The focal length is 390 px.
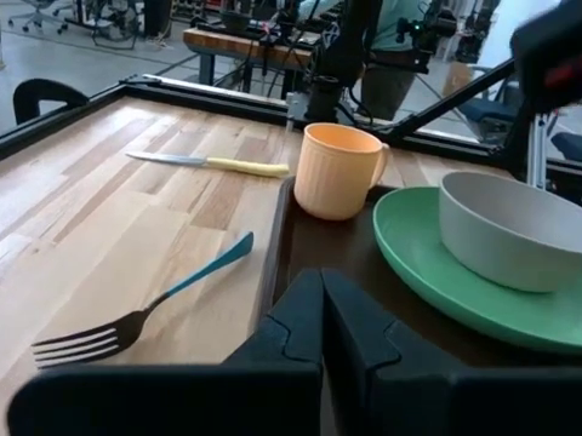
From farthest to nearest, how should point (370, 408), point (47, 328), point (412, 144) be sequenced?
point (412, 144)
point (47, 328)
point (370, 408)

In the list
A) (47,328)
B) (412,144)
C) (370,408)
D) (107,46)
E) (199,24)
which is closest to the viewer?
(370,408)

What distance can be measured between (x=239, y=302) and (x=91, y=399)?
0.957 feet

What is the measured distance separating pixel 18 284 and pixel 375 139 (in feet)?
1.176

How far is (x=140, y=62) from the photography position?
4.030m

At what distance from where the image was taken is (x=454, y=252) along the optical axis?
37.7 centimetres

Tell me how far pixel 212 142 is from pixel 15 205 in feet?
0.944

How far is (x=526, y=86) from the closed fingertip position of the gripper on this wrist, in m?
0.177

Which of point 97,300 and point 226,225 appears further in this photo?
point 226,225

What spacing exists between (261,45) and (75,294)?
149.9cm

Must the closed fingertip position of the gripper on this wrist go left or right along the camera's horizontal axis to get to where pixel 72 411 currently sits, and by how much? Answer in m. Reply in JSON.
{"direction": "left", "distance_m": 0.029}

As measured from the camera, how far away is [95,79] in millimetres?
3290

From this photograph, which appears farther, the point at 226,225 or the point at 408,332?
the point at 226,225

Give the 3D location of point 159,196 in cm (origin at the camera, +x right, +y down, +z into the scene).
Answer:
(-14.7, -2.4, 43.9)

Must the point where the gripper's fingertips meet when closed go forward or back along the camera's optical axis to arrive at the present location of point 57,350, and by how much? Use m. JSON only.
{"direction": "forward", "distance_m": 0.142}

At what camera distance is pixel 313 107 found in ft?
2.337

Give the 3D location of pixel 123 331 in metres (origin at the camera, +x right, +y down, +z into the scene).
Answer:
(-0.112, 0.076, 0.260)

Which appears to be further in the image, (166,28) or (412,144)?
(166,28)

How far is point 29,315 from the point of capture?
0.893 feet

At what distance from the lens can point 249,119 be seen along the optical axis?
73.0 centimetres

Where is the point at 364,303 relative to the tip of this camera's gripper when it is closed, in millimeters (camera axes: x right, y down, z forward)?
(6, -2, -28)

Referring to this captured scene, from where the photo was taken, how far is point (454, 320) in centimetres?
33.9

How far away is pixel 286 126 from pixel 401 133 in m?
0.214

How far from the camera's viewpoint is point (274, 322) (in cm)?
7.2

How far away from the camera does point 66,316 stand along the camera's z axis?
0.907 feet

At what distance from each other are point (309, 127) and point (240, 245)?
16.2 centimetres

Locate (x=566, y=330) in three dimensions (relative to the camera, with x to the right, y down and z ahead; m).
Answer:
(0.234, 0.095, 0.330)
